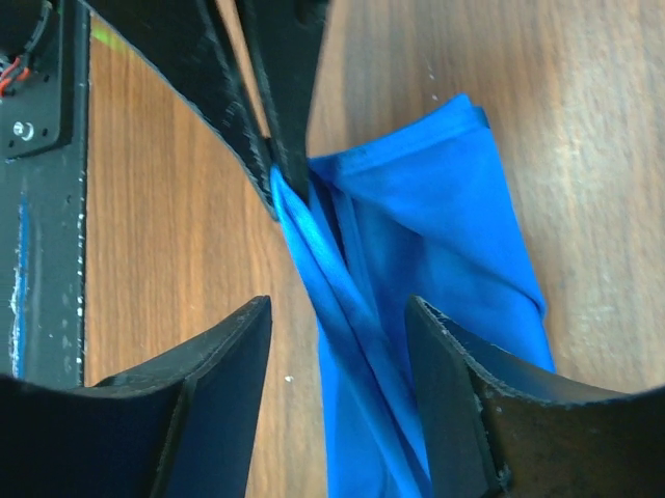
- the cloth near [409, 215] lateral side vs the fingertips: right
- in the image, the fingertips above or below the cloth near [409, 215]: below
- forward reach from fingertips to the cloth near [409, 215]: 3.2 centimetres
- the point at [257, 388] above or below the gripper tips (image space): below
